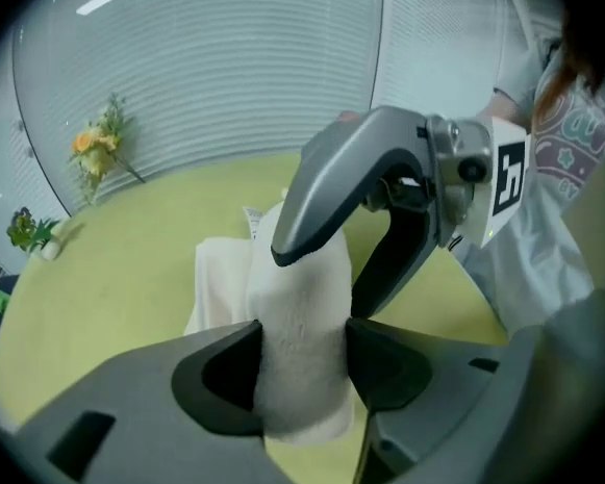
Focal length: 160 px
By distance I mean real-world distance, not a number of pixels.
distance pixel <329, 161> to pixel <409, 154> = 48 mm
distance pixel <286, 182> to pixel <235, 117> = 244 mm
distance pixel <208, 169> to pixel <284, 133> = 231 mm
closer to camera (pixel <252, 196> vs pixel <284, 133>) = pixel <252, 196>
distance from camera to pixel <208, 169> = 342 mm
